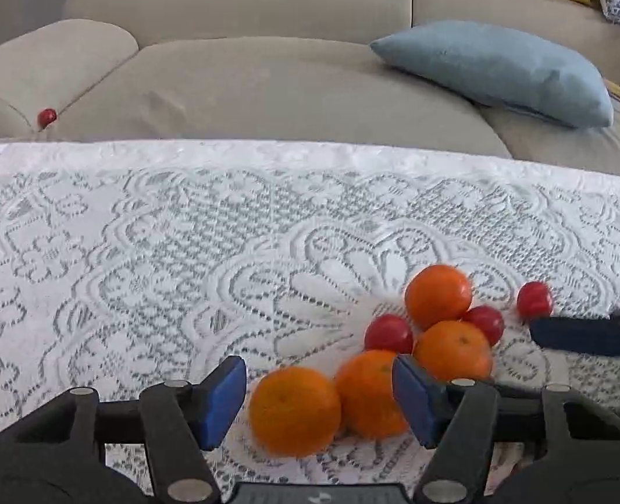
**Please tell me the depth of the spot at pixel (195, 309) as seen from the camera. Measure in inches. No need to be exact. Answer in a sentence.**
The camera sees the spot at pixel (195, 309) at a depth of 11 inches.

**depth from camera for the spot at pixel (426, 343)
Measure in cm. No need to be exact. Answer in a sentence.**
The spot at pixel (426, 343) lies at roughly 23 centimetres from the camera.

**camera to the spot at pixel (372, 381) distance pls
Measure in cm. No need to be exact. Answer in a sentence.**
The spot at pixel (372, 381) lies at roughly 20 centimetres from the camera.

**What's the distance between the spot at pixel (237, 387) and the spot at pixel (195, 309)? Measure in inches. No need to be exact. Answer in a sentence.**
The estimated distance from the spot at pixel (195, 309) to the spot at pixel (237, 387) is 6 inches.

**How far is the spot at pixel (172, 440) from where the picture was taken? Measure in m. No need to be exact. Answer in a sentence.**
In camera coordinates, the spot at pixel (172, 440) has a depth of 0.07 metres.

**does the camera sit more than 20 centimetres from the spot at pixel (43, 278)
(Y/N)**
Y.

